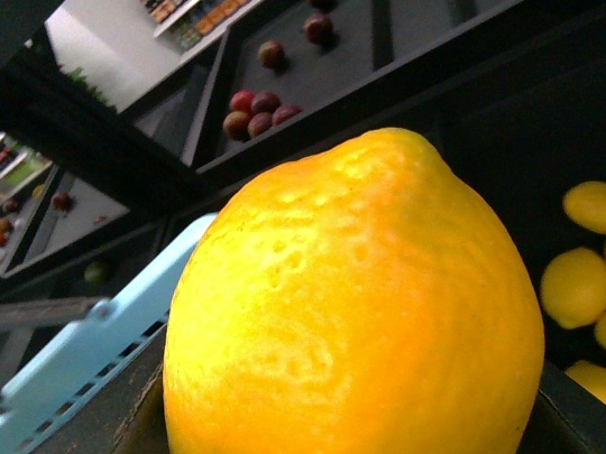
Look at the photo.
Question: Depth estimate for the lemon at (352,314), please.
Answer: 0.059 metres

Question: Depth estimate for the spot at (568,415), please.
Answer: 0.069 metres

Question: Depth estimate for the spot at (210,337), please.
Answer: 0.063 metres

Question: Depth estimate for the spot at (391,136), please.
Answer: 0.076 metres

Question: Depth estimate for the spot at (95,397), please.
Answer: 0.071 metres

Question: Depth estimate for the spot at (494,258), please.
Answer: 0.068 metres

